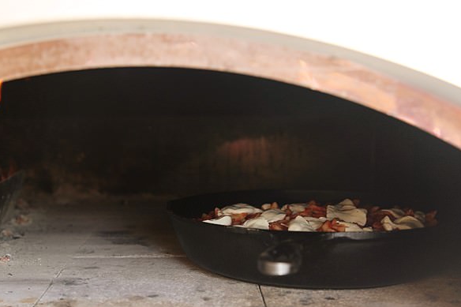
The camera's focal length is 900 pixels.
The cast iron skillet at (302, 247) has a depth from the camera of 82.4 cm.
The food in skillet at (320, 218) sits 92.5 cm from the camera.
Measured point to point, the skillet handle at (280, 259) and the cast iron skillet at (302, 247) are 10.4 cm apart.
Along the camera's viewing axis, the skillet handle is 72.6 cm out.
